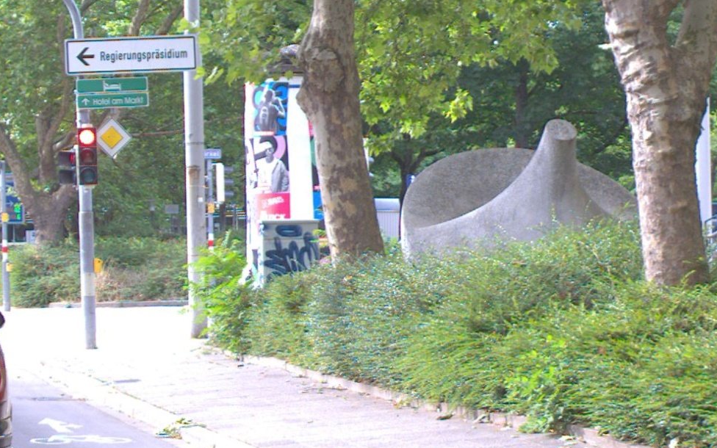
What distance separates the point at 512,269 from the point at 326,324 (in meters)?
4.12

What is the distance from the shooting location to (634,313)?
54.3ft

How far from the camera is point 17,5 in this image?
2662 inches

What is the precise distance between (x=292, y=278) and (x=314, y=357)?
663 centimetres

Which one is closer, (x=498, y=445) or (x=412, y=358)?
(x=498, y=445)

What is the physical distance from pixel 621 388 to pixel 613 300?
3.47 meters

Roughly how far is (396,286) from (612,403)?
6174 millimetres

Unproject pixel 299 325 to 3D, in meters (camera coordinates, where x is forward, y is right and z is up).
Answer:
(26.45, -0.62, -1.06)

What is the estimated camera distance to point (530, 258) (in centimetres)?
2030

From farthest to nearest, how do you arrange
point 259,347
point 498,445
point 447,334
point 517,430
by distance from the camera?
point 259,347
point 447,334
point 517,430
point 498,445

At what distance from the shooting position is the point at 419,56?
98.1ft

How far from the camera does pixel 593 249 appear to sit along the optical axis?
1988 centimetres

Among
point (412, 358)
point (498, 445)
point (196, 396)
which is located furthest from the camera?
point (196, 396)

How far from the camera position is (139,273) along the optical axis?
58.6m

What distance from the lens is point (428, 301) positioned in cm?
2101

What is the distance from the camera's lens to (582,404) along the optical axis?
54.3ft

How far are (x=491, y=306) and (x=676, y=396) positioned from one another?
4.59 m

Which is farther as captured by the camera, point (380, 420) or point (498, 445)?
point (380, 420)

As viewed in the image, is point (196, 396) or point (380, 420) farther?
point (196, 396)

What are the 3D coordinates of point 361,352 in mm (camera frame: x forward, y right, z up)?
(23518, 28, -1197)

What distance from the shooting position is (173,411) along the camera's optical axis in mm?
21992

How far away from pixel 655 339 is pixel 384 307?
245 inches

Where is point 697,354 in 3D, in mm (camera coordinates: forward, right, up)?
(15282, 2063, -786)
